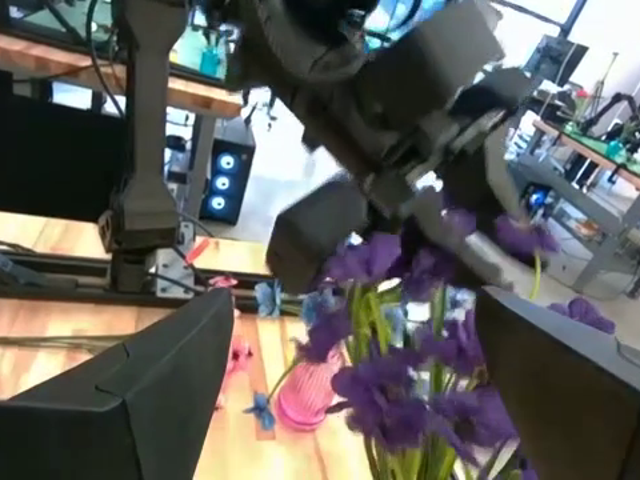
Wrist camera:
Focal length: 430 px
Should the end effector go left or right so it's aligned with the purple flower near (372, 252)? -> right
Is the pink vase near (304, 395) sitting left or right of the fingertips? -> left
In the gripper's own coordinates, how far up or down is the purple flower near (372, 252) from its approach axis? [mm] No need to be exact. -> 22 mm down
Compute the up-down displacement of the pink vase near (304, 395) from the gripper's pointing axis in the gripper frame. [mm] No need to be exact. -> 288 mm down
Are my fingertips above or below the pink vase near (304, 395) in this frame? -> above
